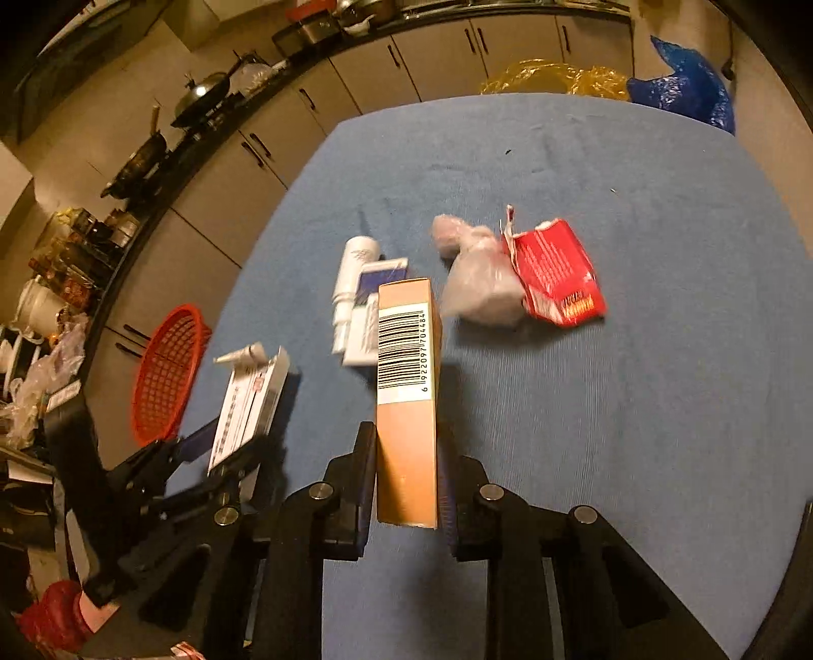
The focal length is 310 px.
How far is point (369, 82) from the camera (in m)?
1.149
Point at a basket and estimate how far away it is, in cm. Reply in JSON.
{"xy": [173, 354], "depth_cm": 41.6}
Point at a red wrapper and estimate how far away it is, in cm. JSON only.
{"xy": [552, 264], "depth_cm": 18.9}
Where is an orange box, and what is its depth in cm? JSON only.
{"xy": [410, 331], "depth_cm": 12.8}
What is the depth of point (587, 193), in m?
0.217
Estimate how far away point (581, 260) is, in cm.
18.0
